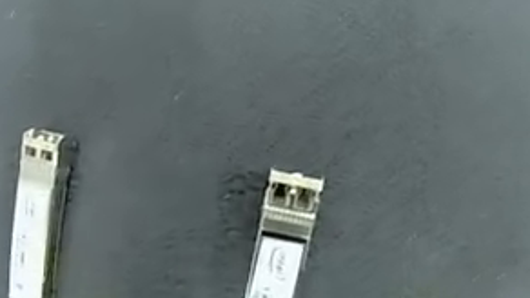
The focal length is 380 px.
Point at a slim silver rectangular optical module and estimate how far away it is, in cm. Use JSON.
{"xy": [289, 208], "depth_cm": 9.9}
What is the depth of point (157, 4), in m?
0.109
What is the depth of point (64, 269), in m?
0.106
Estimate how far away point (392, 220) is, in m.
0.105
